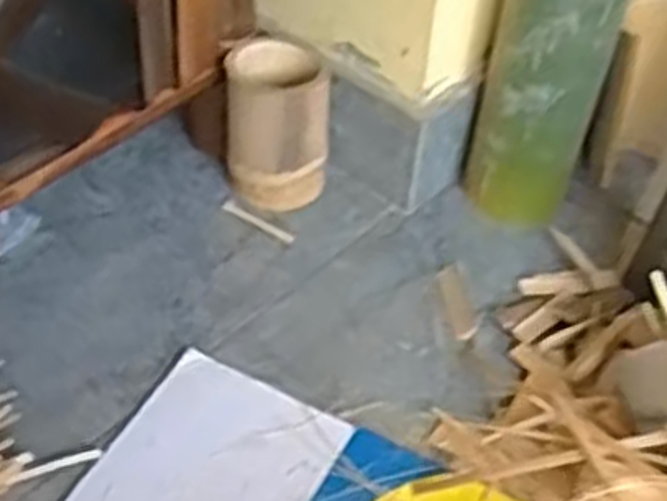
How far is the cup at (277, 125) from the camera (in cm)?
93.7
